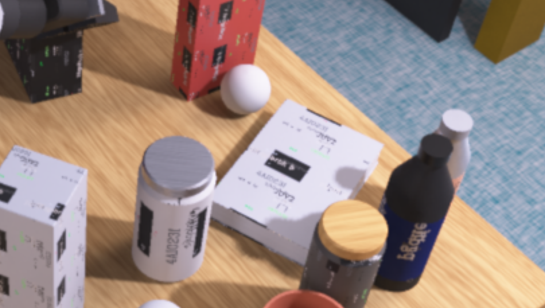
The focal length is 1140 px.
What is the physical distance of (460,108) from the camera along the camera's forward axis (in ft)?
7.524

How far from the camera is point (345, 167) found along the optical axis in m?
1.232

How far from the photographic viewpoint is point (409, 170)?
106.7 centimetres

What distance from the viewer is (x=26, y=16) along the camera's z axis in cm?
104.4

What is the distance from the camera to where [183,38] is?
1.258 m

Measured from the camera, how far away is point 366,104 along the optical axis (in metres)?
2.264

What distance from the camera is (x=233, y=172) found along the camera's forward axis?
3.950ft

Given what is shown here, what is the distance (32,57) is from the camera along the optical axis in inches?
47.96
